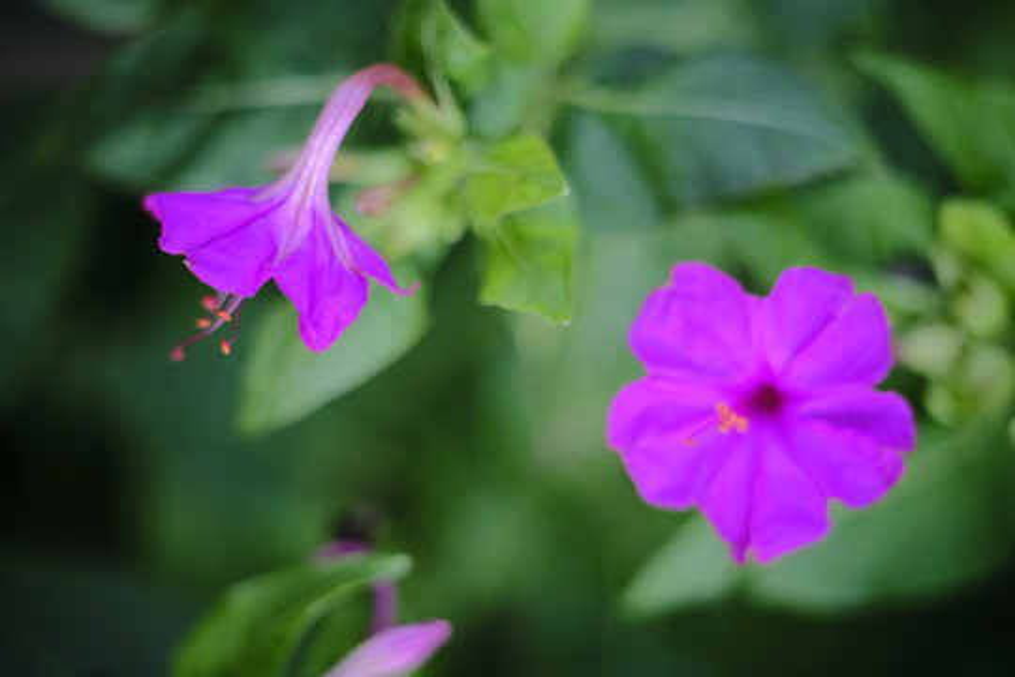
> Which of the flower petal at (320, 288) and the green leaf at (726, 128) is at the greater distance from the camera?
the green leaf
> Judging from the image, how far is the flower petal at (320, 288) from the green leaf at (726, 128)?
5.2cm
